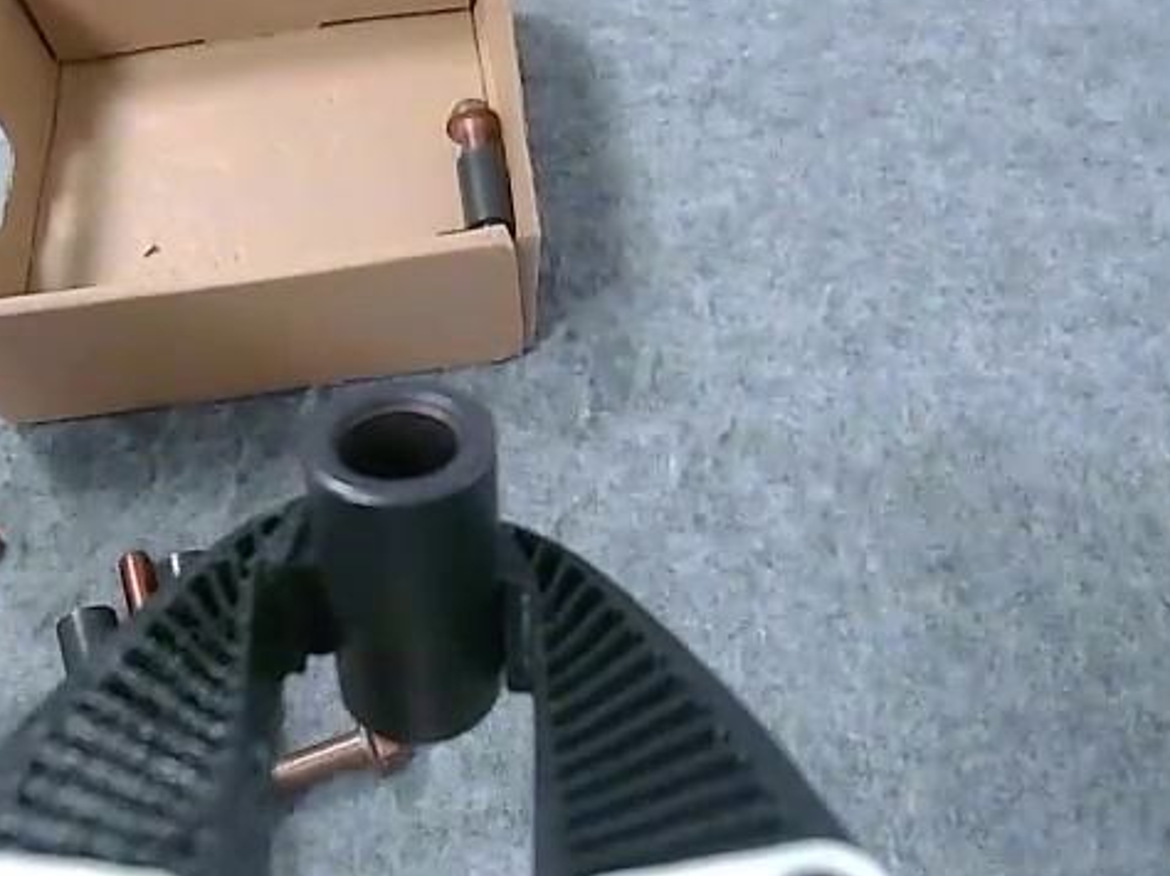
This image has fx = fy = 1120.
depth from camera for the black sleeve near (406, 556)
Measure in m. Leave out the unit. 0.114
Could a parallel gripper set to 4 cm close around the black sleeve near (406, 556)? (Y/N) Y
